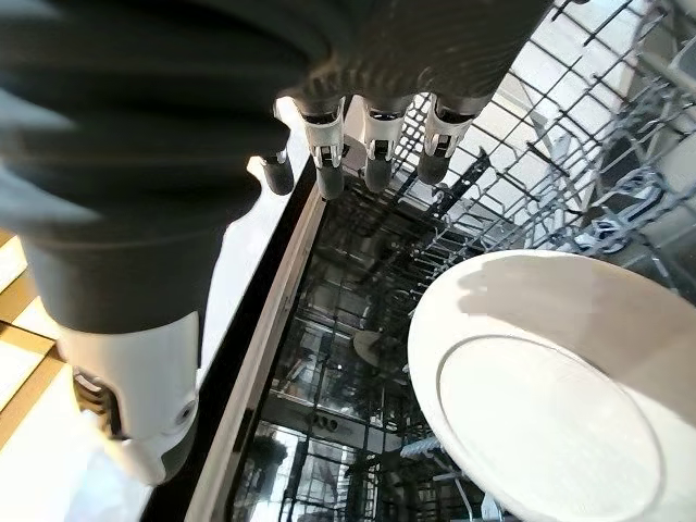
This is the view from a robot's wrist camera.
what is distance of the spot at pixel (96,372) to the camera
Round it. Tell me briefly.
Roughly 3 in.
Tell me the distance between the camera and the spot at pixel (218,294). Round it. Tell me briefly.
Around 12 in.
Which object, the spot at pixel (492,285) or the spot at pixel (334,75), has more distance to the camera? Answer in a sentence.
My answer is the spot at pixel (492,285).
